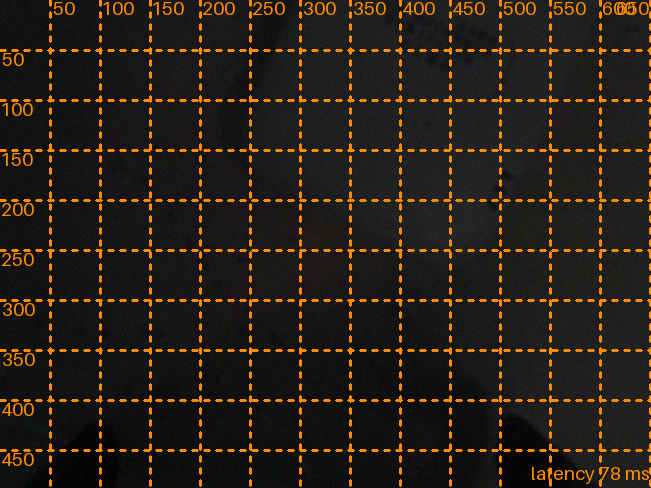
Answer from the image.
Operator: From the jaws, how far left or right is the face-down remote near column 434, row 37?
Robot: 2.7 centimetres to the right
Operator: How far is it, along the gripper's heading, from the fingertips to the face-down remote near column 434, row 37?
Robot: 2.4 centimetres
